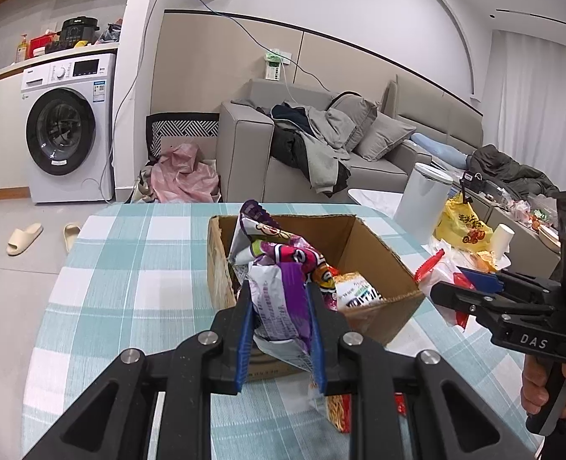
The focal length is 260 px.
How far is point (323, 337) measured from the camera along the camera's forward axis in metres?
0.082

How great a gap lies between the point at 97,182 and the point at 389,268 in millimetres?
1890

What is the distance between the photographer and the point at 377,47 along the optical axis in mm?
2148

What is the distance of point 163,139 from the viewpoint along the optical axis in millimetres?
2073

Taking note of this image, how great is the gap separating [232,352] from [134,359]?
32 millimetres

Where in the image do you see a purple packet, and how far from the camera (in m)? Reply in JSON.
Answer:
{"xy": [284, 295], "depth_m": 0.113}

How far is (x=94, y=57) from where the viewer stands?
3.277 feet

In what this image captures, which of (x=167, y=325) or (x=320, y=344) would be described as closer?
(x=320, y=344)

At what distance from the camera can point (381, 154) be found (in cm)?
207.9

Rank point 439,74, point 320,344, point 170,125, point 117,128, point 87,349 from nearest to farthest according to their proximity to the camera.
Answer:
1. point 320,344
2. point 87,349
3. point 117,128
4. point 170,125
5. point 439,74

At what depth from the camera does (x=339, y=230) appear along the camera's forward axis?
44.8cm

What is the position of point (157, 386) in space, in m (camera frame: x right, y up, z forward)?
(-0.040, -0.051, 0.064)

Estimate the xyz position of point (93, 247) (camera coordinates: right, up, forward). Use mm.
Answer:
(-385, -39, 418)

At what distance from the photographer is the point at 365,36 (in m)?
2.042

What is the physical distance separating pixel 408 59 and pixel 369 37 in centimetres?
64.5

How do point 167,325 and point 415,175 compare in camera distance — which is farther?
point 415,175

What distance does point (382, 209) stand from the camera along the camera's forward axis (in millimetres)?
1186

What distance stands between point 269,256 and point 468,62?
4.581 meters
